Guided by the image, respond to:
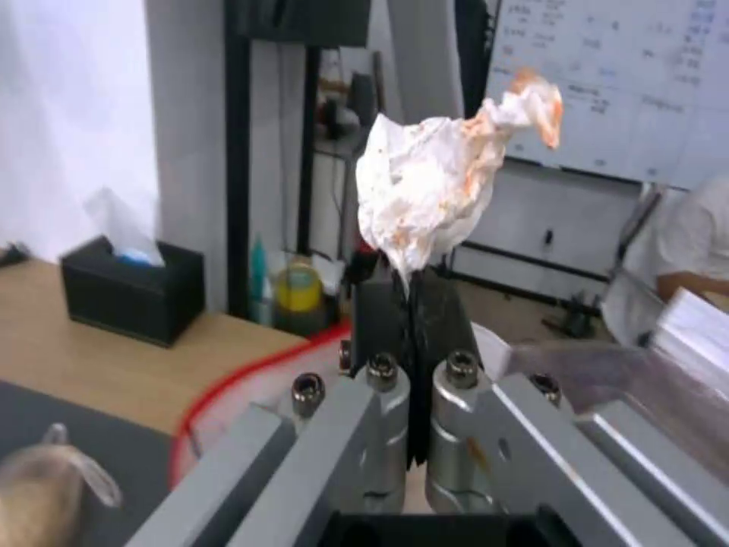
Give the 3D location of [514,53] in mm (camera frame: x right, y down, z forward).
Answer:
(917, -1029, 2286)

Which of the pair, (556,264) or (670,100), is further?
(556,264)

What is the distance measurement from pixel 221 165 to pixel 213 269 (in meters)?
0.200

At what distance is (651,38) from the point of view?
2.148 meters

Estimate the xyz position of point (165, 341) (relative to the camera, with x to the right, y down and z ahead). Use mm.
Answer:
(-361, 90, 657)

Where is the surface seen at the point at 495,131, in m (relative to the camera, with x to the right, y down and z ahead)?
(0.041, -0.034, 0.117)

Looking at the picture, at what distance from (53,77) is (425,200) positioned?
0.858m

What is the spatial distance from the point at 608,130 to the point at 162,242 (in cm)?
256.8

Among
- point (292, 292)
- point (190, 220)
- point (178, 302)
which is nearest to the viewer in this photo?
point (178, 302)

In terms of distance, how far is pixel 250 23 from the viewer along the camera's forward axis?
27.02 inches

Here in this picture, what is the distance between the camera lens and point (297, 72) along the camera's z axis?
3.889 feet

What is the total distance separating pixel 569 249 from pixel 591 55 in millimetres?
1026

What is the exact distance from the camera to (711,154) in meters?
2.269

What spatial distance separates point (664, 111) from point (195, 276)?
2.743 metres

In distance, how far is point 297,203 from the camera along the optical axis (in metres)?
1.387

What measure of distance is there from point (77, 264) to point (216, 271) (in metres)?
0.344

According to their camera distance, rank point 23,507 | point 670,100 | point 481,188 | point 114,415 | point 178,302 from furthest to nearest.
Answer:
point 670,100 → point 178,302 → point 114,415 → point 23,507 → point 481,188

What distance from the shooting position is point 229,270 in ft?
2.918

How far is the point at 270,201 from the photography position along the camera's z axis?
118.9cm

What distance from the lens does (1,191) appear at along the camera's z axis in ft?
2.526

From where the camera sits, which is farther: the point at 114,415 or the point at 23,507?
the point at 114,415

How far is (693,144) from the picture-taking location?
2.266 m

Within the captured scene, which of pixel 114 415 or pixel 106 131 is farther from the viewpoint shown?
pixel 106 131
